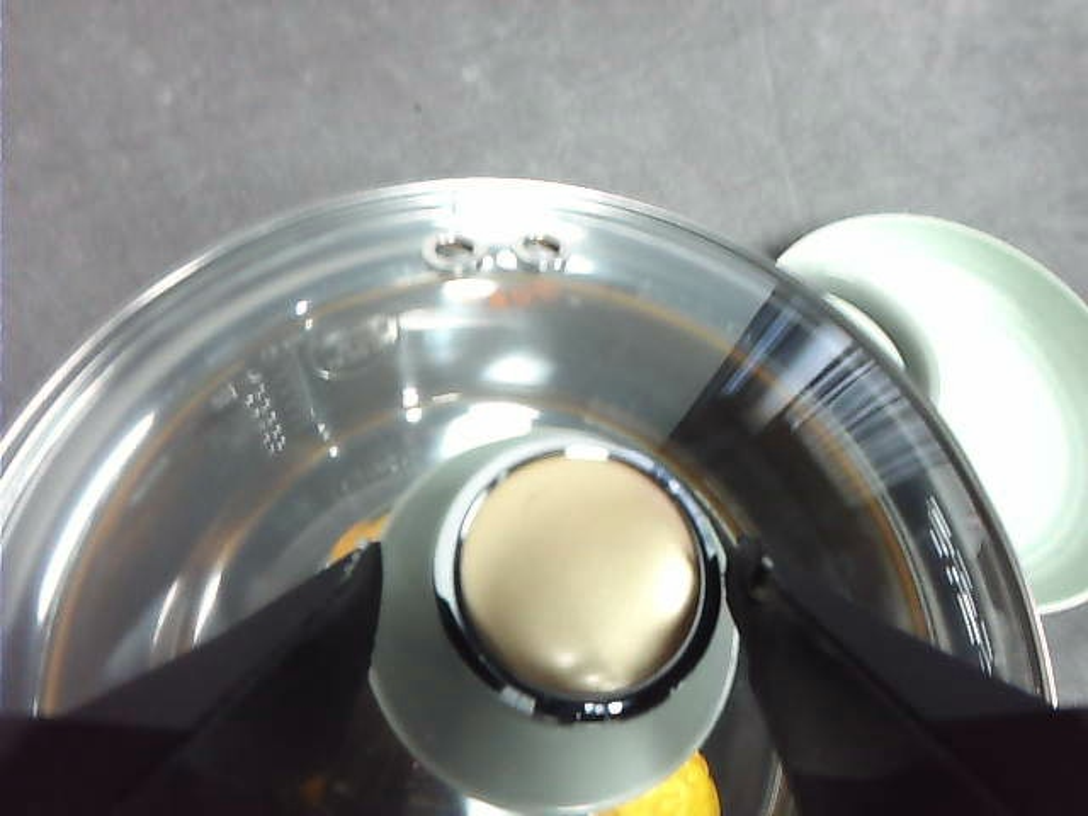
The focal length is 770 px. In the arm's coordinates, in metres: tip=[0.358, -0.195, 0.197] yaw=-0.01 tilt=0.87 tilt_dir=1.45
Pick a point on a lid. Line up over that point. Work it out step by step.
Lid: pixel (342, 391)
Where the gripper would land: (556, 565)
Error right in the image ≈ -0.054 m
Error up in the image ≈ 0.073 m
Image right, in the arm's axes = (cos(yaw), sin(yaw)) = (cos(-0.01), sin(-0.01)) = (1.000, -0.010)
Image up, in the arm's axes = (-sin(yaw), cos(yaw)) = (0.010, 1.000)
Move = error right × image right + error up × image up = -0.054 × (1.000, -0.010) + 0.073 × (0.010, 1.000) = (-0.053, 0.074) m
Target = tip + move = (0.358, -0.195) + (-0.053, 0.074) = (0.305, -0.121) m
Distance to move = √((-0.053)² + 0.074²) = 0.091 m
Lined up to begin with (within 0.02 m)? 0.091 ≥ 0.02, so no
